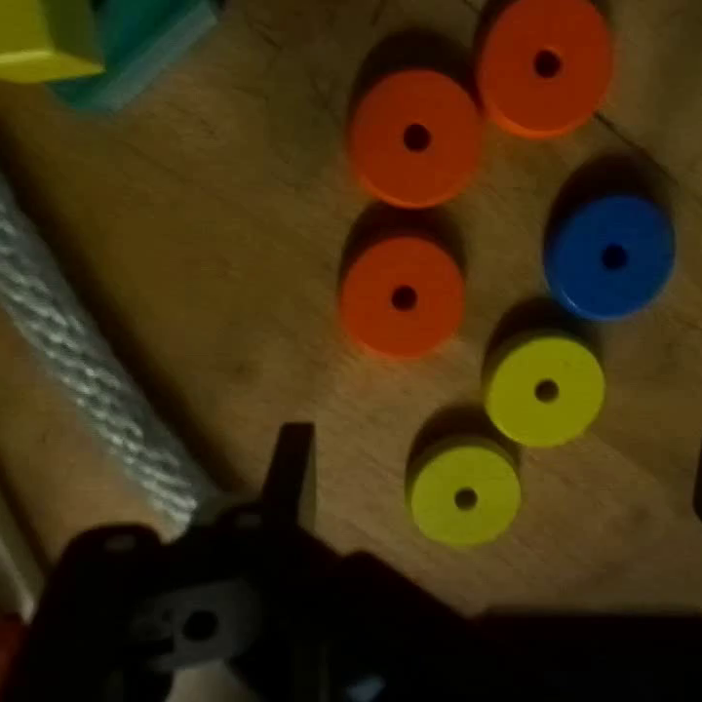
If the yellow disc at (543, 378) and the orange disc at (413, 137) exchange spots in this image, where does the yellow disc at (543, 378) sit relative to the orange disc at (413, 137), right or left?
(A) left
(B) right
A
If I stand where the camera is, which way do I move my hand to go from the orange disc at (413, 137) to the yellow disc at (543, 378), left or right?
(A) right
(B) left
A
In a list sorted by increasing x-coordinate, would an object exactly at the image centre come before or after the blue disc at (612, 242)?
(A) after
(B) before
B
